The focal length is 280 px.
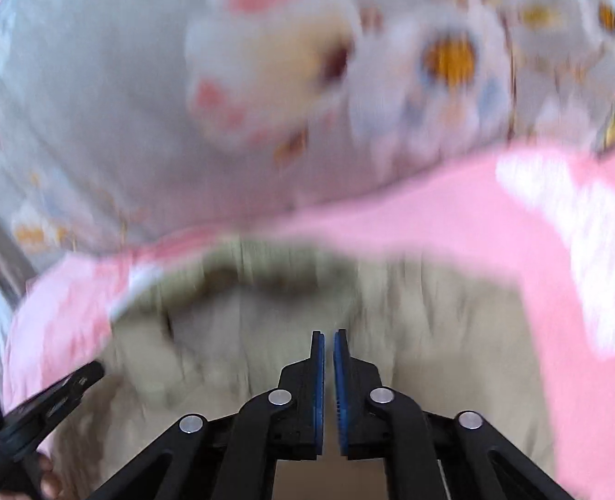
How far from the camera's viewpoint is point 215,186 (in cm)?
32.9

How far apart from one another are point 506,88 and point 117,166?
492 millimetres

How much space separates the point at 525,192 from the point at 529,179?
0.027 meters

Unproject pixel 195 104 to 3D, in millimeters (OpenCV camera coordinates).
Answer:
(-110, -142, 236)

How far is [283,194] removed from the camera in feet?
1.134

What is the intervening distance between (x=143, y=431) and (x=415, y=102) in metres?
0.402

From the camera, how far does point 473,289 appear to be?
16.1 centimetres

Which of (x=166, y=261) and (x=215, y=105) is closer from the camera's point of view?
(x=215, y=105)

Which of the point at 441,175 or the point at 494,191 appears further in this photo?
the point at 441,175

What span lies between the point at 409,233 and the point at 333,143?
0.121 m

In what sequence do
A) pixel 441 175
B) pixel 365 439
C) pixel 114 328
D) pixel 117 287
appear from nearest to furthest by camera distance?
pixel 365 439
pixel 114 328
pixel 441 175
pixel 117 287

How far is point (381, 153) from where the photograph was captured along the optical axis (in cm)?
30.3

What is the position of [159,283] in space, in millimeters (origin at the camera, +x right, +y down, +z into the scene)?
(-139, 29, 241)

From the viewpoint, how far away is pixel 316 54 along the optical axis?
20.8cm

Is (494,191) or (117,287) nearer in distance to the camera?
(494,191)

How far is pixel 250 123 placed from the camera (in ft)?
0.845

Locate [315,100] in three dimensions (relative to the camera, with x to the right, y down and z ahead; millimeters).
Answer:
(5, -142, 243)

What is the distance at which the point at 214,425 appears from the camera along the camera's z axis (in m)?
0.067

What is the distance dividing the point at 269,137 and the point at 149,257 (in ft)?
0.969

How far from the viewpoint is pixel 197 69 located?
0.208 metres

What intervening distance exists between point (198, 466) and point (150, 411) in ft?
0.635

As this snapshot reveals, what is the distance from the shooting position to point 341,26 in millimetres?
188

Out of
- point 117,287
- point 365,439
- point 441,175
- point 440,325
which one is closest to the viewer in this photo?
point 365,439
